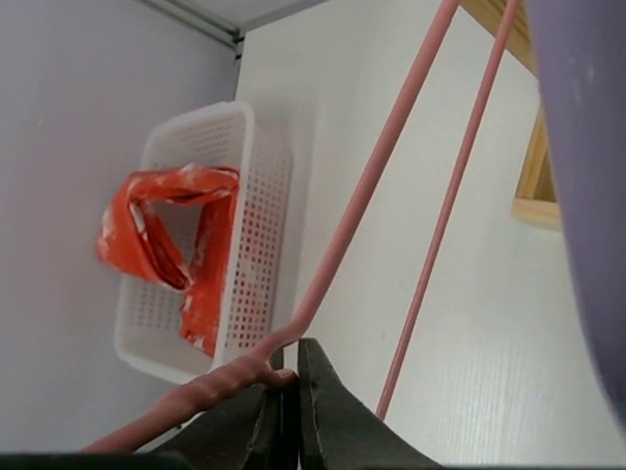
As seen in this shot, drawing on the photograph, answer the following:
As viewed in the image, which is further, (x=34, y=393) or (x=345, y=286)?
(x=34, y=393)

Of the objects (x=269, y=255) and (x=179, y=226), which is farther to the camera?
(x=179, y=226)

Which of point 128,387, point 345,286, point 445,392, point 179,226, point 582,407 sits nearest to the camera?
point 582,407

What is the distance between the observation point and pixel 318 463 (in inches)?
2.66

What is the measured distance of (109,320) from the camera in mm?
815

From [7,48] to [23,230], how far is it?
0.777 ft

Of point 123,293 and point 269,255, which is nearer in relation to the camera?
point 269,255

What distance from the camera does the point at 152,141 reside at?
0.828 m

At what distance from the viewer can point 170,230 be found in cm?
75.8

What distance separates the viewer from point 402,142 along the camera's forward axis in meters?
0.619

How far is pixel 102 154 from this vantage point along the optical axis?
80.5 cm

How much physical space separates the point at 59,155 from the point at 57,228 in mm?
101

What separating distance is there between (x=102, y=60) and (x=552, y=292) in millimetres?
683

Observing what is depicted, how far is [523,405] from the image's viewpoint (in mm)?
464

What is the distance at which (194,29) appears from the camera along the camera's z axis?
2.983ft

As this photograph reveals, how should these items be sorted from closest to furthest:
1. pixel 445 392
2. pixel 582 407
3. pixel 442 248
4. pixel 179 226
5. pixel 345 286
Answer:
1. pixel 582 407
2. pixel 445 392
3. pixel 442 248
4. pixel 345 286
5. pixel 179 226

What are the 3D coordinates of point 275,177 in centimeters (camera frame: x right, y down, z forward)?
(-4.8, -7.2, 70.3)

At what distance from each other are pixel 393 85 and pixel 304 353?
22.19 inches

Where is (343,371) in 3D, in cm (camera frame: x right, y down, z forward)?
(3.5, 15.5, 61.0)

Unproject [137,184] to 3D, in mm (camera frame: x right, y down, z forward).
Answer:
(-206, -58, 643)

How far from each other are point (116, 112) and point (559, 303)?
0.662 meters

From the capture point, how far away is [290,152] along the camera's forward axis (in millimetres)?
749

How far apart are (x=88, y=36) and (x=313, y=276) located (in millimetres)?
476
